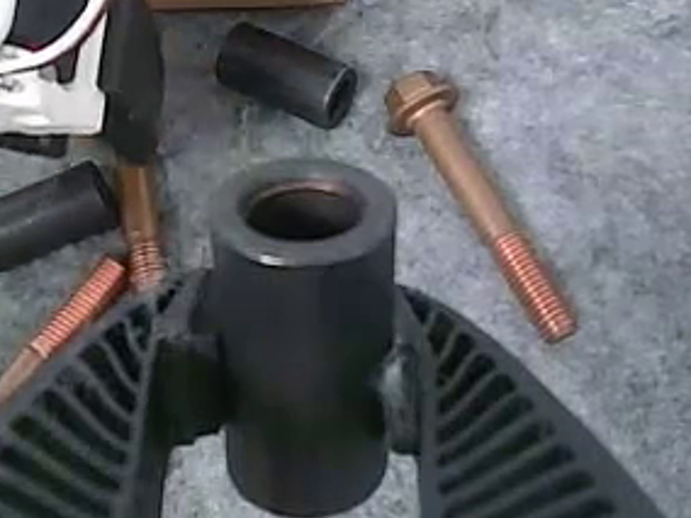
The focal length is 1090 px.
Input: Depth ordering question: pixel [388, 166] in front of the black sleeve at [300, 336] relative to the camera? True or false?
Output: false
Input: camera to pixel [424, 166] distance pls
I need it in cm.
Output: ~28.4 cm
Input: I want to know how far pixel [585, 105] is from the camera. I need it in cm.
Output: ~28.4 cm
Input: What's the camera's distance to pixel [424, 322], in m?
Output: ~0.125 m
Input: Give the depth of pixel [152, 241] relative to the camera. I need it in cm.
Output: ~27.9 cm
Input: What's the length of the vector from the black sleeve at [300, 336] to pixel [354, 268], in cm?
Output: ~1.0 cm
